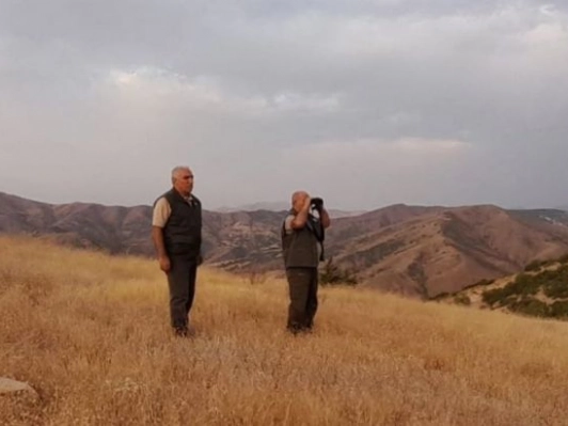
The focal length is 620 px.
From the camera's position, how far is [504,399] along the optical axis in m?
5.69

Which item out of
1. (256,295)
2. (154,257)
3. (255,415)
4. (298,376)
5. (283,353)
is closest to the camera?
(255,415)

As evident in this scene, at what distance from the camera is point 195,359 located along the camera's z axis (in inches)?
220

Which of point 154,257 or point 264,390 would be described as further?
point 154,257

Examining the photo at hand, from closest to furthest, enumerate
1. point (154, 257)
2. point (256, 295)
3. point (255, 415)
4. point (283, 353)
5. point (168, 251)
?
point (255, 415) → point (283, 353) → point (168, 251) → point (256, 295) → point (154, 257)

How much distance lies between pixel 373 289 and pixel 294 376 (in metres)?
14.6

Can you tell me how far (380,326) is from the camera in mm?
9550

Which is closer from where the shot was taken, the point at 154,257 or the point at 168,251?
the point at 168,251

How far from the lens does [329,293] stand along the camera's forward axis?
50.1 feet

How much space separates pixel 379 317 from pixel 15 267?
22.4ft

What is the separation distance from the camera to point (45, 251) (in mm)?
17715

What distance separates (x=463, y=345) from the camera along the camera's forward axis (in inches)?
334

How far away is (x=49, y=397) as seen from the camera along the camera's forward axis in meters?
4.35

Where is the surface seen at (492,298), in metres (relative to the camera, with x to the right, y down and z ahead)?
(11.17, 4.57, 32.93)

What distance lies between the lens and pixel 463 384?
5.93 m

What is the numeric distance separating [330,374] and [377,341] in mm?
2785

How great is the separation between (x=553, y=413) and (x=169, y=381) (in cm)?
320

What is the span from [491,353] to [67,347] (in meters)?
5.30

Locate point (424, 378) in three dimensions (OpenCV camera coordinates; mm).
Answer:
(1371, 1617, 6036)

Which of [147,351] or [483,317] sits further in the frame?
[483,317]

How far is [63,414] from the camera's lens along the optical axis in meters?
3.69

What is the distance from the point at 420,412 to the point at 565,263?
35.1 metres

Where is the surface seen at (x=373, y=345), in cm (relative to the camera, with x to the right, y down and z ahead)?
(112, 167, 780)
